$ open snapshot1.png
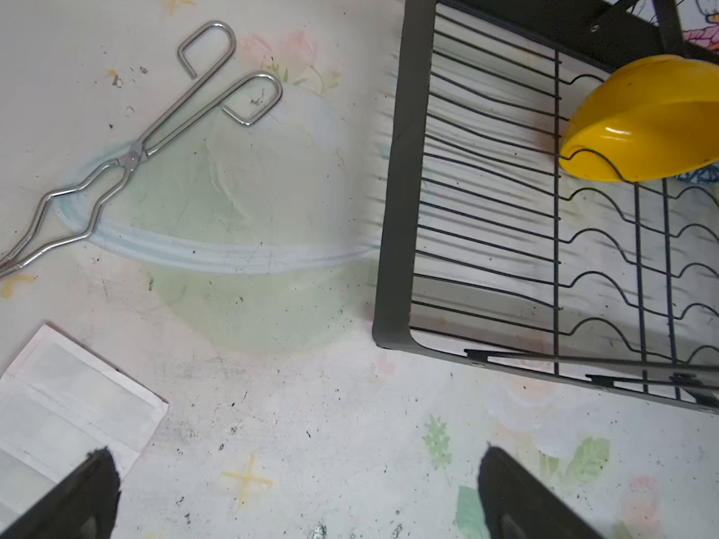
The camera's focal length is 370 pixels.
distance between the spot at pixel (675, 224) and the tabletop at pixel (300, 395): 38cm.
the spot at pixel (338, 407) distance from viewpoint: 26cm.
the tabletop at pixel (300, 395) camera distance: 25cm.
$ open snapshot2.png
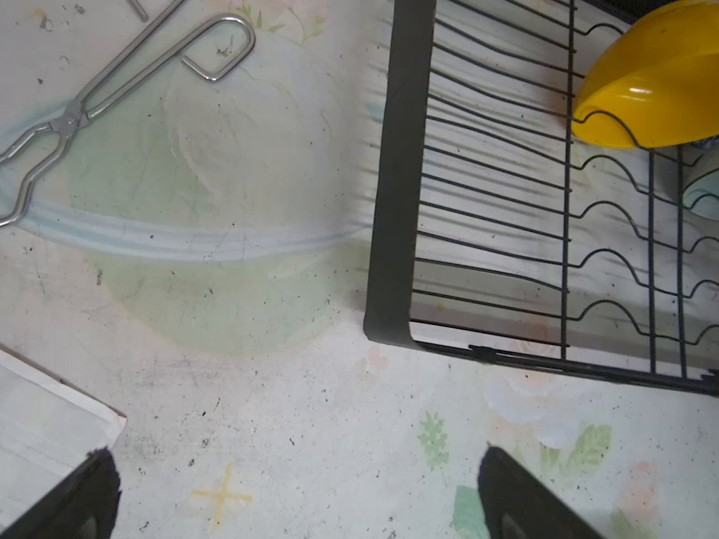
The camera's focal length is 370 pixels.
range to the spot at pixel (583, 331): 33cm.
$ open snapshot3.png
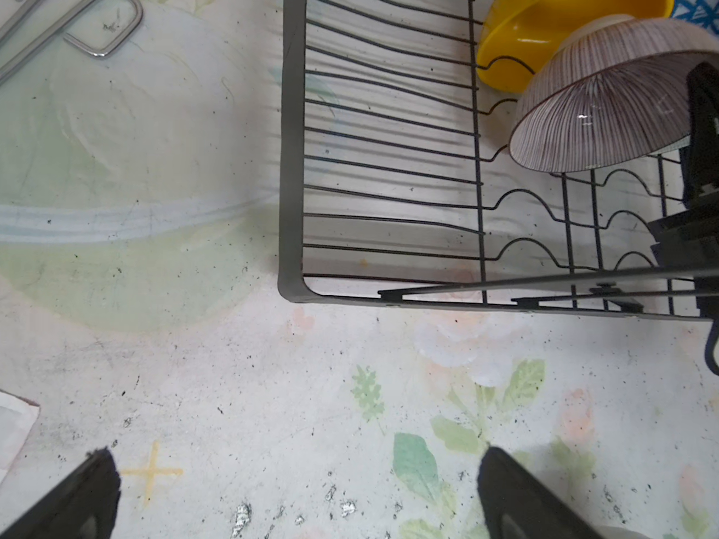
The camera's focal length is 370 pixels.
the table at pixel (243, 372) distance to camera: 22cm.
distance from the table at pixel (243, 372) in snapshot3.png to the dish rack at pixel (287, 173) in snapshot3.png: 12cm.
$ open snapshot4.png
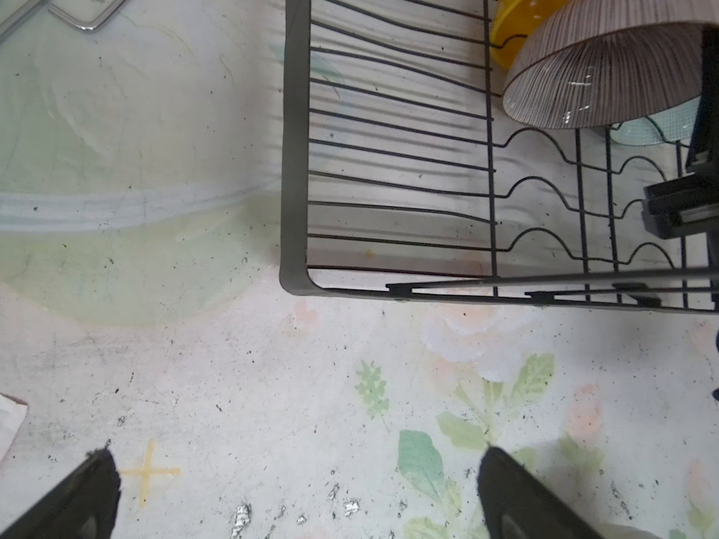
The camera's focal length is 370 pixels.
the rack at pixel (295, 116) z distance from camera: 23cm.
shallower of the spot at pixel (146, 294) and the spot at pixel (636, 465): The spot at pixel (146, 294).
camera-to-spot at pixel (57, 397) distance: 17cm.
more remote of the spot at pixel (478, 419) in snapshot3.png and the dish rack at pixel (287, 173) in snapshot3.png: The spot at pixel (478, 419) in snapshot3.png.
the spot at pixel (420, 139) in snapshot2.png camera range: 19cm.
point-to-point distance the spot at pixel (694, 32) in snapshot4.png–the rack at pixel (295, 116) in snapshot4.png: 23cm.
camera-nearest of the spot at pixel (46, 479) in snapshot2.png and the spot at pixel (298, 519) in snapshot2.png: The spot at pixel (46, 479) in snapshot2.png.
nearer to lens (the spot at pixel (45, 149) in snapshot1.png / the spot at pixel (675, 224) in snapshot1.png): The spot at pixel (45, 149) in snapshot1.png.
